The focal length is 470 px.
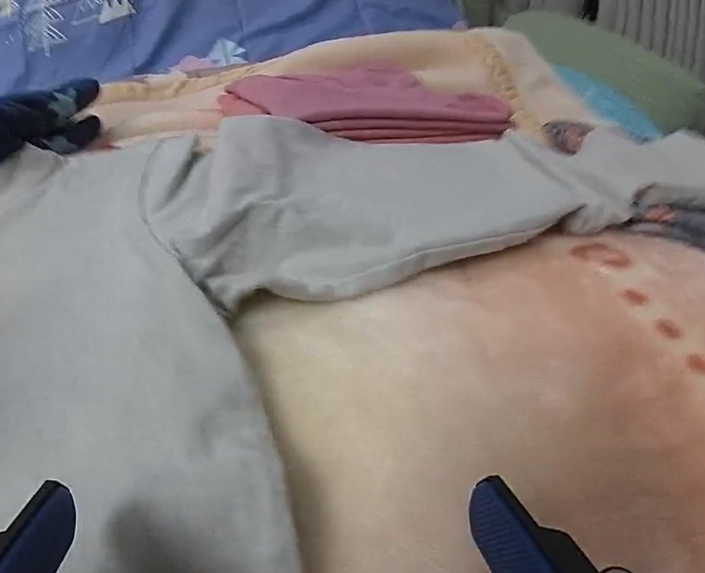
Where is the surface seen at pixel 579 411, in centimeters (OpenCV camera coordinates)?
(8.1, 4.0, 14.9)

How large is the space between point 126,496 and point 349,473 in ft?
0.228

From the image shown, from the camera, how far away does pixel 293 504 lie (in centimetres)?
12.8

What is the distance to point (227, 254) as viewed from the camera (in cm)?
20.5

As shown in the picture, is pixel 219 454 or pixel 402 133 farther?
pixel 402 133

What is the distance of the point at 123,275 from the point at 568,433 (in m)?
0.197

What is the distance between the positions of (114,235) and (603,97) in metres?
0.758

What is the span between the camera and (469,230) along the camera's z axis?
0.719 feet

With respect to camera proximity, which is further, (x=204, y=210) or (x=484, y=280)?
(x=204, y=210)

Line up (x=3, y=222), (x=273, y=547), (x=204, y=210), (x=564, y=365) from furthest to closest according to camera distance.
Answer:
(x=3, y=222)
(x=204, y=210)
(x=564, y=365)
(x=273, y=547)

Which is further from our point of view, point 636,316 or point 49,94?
point 49,94

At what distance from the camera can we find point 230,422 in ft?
0.456

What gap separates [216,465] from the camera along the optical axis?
0.128 meters

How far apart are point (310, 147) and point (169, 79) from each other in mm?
501

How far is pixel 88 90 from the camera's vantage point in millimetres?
417

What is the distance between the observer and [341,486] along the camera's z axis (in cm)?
13.3

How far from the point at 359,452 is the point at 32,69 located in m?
1.079

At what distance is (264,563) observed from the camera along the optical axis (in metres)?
0.108

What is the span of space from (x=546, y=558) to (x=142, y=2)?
44.30 inches

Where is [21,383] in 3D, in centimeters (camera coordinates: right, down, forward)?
(-13.4, 3.7, 15.6)

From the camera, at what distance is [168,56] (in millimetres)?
871

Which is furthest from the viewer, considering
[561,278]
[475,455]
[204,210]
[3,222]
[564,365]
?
[3,222]

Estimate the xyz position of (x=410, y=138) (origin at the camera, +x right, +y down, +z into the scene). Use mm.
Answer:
(45, -109, 336)
